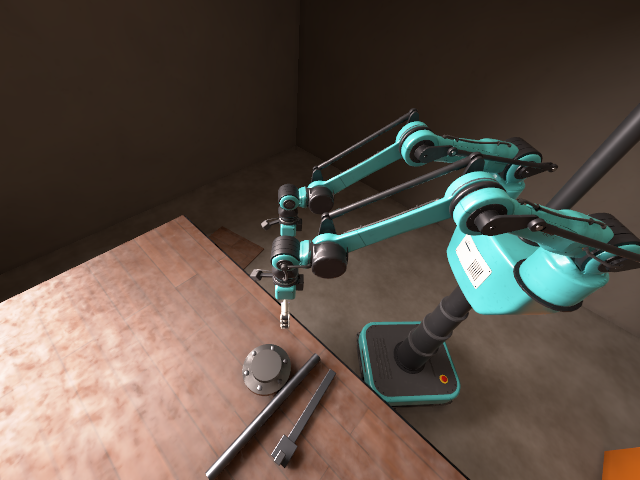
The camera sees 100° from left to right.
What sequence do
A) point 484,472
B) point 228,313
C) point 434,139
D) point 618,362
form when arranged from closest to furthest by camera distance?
point 434,139 → point 228,313 → point 484,472 → point 618,362

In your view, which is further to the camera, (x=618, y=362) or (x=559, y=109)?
(x=618, y=362)

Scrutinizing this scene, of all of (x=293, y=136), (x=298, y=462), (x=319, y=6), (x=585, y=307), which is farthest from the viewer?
(x=293, y=136)

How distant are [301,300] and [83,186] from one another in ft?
6.385

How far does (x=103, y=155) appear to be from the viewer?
2118 mm

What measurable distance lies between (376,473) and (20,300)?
139.9 cm

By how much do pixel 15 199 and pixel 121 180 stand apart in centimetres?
64.6

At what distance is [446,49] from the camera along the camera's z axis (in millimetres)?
2062

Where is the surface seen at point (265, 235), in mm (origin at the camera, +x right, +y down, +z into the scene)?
(-518, -43, 2557)

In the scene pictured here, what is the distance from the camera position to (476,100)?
82.65 inches

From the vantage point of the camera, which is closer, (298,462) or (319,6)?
(298,462)

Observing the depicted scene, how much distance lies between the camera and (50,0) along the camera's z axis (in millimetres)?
1523

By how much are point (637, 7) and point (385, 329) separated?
2.228 meters

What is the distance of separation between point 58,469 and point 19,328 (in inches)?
20.78

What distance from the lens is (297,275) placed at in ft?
2.225

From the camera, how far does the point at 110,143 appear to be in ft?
6.921

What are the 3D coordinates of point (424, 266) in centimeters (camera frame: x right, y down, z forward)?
(96.2, 24.4, 248.0)

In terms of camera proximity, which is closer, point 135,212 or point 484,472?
point 484,472

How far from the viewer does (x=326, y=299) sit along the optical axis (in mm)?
2151

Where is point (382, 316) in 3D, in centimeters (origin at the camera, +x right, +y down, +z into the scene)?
(48.6, 59.5, 209.6)

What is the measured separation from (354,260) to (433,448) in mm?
1682

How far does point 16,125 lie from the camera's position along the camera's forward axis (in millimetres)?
1685

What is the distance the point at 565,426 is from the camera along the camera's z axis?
1.696 metres
